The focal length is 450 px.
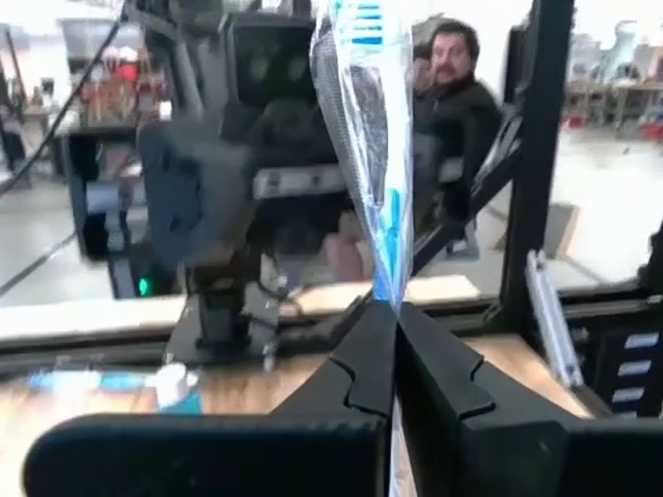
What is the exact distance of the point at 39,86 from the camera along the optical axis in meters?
4.511

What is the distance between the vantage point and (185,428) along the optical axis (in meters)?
0.036

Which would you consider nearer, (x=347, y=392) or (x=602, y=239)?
(x=347, y=392)

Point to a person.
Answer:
(453, 83)

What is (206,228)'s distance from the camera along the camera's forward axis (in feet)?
0.595

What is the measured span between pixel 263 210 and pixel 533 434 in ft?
0.572

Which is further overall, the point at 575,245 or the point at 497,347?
the point at 575,245

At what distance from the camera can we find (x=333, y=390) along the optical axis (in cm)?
6.5

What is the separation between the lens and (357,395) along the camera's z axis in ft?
0.207

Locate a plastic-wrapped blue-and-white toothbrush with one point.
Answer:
(370, 126)

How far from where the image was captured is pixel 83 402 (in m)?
0.470

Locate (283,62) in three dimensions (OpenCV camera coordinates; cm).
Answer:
(-2.2, -8.8, 21.3)

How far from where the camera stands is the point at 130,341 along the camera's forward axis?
551mm

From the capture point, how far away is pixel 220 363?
51.2 centimetres

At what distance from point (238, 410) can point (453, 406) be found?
1.405 feet

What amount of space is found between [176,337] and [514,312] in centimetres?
41.1

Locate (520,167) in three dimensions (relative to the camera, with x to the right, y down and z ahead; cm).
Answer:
(20.8, -8.9, 48.4)

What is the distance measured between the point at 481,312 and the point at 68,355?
508 mm

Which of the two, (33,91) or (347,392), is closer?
(347,392)
